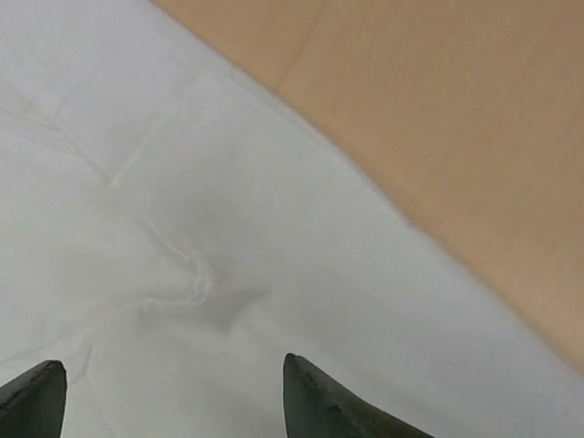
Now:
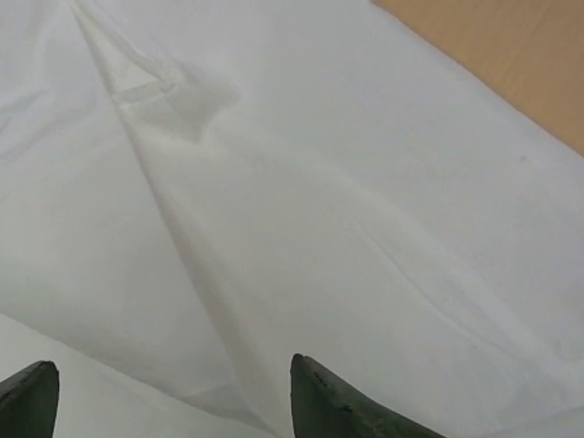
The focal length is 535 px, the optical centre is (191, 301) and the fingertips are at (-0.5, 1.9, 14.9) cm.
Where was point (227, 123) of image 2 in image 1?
[253, 318]
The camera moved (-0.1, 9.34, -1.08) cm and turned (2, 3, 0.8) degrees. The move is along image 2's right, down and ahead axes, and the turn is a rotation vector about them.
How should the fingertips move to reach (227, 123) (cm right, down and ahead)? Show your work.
In image 1: (253, 318)
Lens distortion: small
Corrected for the turn = (253, 318) rotated by (-2, -3, -0.8) degrees = (225, 336)
Parallax in y = 336 - 123 = 213 px
Pixels from centre = 336 - 301 = 35 px
Depth = (focal length * move down - pixels from centre * move ahead) / parallax = (535 * 9.34 - 35 * (-1.08)) / 213 = (4996.9 - (-37.8)) / 213 = 5034.7 / 213 = 23.6 cm
Right of the camera = (x - centre x) * depth / focal length = (227 - 191) * 23.6 / 535 = 1.6 cm
Down from the camera = (y - centre y) * depth / focal length = (123 - 301) * 23.6 / 535 = -7.9 cm
From the fingertips = (right, down, depth) - fingertips = (1.6, -7.9, 23.6) - (-0.5, 1.9, 14.9) = (2.1, -9.8, 8.7) cm
Between the fingers? no
